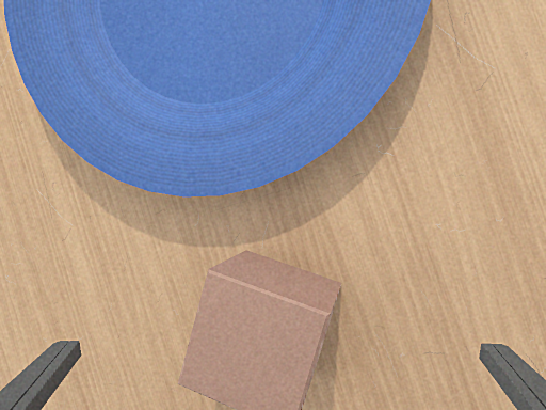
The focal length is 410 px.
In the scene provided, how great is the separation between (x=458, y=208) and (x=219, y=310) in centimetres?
9.7

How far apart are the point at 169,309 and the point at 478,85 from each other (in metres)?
0.160

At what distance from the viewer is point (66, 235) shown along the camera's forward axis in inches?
8.00

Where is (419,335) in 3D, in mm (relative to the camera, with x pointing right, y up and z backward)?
(58, -52, -163)

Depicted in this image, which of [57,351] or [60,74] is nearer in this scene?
[57,351]

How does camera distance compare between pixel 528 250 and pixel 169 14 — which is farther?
pixel 169 14

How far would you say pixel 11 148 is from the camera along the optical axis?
20.9cm

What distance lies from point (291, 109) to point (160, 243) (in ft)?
0.284

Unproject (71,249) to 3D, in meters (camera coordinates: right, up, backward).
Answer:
(-0.099, -0.022, -0.203)

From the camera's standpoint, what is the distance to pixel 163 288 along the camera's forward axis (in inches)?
7.52

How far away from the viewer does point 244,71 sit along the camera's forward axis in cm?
17.2

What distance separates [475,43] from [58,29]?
0.176 meters

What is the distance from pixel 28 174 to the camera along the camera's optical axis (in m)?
0.207

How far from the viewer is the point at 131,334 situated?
197 mm

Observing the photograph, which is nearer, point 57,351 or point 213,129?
point 57,351

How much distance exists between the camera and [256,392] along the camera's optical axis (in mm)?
136

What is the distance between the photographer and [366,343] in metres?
0.169
